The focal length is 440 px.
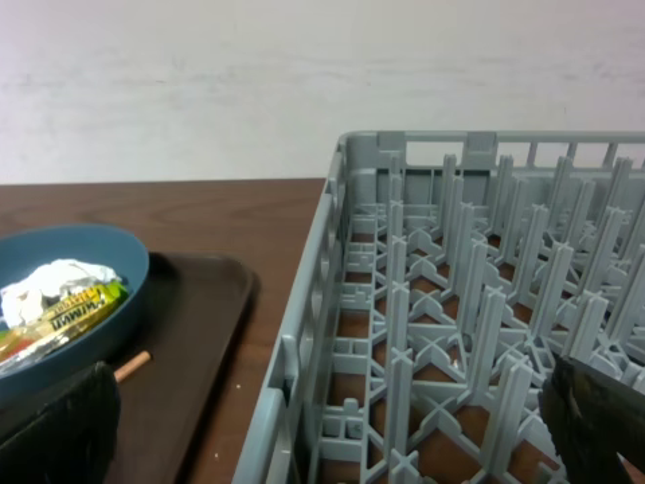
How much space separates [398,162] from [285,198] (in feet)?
0.535

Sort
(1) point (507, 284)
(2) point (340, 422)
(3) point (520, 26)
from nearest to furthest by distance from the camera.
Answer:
(2) point (340, 422) → (1) point (507, 284) → (3) point (520, 26)

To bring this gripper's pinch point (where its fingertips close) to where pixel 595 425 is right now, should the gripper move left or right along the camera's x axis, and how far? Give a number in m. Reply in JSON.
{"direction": "right", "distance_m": 0.046}

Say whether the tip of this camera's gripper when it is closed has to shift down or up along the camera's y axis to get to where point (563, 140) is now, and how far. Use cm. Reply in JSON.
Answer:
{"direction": "up", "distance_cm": 13.9}

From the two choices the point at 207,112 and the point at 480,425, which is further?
the point at 207,112

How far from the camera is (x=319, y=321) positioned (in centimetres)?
27.8

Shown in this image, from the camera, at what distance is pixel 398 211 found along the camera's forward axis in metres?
0.447

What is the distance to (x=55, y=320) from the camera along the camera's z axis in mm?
325

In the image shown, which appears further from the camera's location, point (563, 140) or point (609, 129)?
point (609, 129)

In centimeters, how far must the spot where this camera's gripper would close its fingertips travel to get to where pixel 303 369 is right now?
13.8

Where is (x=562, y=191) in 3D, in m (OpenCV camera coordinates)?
(0.235, -0.049, 0.423)

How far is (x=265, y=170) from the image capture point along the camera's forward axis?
60.8 centimetres

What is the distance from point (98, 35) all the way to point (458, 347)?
0.541 metres

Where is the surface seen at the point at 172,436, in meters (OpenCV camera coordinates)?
(-0.094, 0.122, 0.274)

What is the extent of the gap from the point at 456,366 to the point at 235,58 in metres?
0.437

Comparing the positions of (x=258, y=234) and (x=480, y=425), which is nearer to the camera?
(x=480, y=425)

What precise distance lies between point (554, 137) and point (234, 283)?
354 mm

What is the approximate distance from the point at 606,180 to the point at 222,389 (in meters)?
0.417

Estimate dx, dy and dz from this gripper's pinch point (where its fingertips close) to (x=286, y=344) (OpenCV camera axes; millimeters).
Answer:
(-17, 14, 112)

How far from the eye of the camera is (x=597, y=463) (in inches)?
2.89

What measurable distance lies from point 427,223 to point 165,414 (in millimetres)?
312

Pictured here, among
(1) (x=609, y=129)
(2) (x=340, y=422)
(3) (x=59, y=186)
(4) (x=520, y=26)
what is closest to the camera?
(2) (x=340, y=422)

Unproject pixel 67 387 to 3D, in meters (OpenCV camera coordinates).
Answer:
(-0.048, 0.027, 0.081)

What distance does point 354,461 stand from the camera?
247 mm

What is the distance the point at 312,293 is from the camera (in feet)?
0.827

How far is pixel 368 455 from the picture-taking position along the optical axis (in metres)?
0.247

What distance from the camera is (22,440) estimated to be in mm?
67
